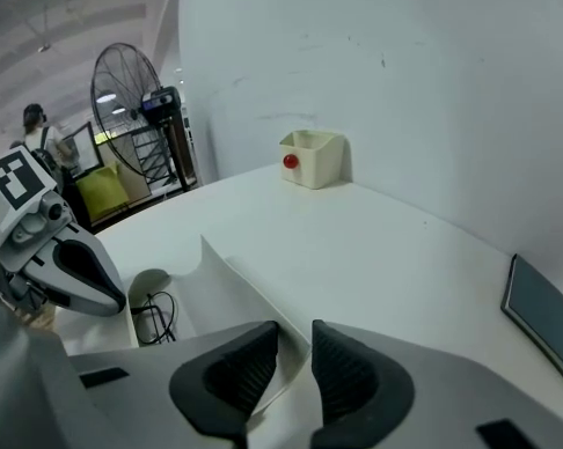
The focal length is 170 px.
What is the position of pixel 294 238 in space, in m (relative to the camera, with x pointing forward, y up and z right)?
(0.251, -0.021, 0.019)

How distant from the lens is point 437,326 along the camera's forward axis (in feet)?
0.400

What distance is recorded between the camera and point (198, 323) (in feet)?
0.525

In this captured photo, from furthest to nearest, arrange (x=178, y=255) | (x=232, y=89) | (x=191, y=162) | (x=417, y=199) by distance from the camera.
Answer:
(x=191, y=162) > (x=232, y=89) > (x=417, y=199) > (x=178, y=255)

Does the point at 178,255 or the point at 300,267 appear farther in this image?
the point at 178,255

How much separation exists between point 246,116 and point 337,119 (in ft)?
1.448

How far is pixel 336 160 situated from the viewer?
379mm

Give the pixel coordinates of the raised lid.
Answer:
(240, 282)

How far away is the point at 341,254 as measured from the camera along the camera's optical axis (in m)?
0.220

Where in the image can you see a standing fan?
(129, 93)

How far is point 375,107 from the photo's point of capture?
0.937 feet

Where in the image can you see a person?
(37, 132)

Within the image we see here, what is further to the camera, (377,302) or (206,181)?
(206,181)

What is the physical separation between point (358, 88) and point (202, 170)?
151.0 centimetres

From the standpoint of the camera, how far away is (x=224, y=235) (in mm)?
271

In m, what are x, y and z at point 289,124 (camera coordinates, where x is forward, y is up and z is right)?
(0.490, 0.302, 0.020)

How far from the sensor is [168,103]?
0.699m

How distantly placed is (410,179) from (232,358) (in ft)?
1.265

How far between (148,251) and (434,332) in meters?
0.397

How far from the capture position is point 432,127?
0.728 ft
